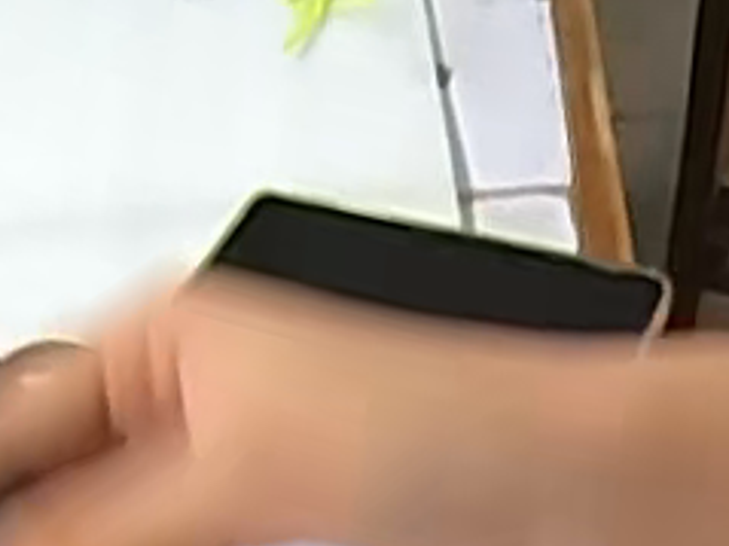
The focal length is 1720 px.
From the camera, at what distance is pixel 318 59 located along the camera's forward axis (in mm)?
763

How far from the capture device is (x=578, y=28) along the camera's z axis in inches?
28.92

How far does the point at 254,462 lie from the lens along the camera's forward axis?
30.4 centimetres

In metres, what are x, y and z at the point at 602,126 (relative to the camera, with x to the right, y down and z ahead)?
(0.097, -0.060, 0.705)

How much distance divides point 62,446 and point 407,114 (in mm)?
412

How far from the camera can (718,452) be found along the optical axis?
0.337 metres

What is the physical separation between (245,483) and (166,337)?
4.1cm

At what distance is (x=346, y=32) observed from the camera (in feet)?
2.507

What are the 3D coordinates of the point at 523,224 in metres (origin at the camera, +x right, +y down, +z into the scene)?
(0.061, -0.019, 0.671)

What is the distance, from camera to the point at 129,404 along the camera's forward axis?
328mm

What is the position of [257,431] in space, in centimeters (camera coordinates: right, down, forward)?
(-1.9, 2.8, 30.3)

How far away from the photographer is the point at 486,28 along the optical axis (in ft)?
2.483

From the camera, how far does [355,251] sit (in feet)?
2.159

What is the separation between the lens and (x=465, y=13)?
76.4cm
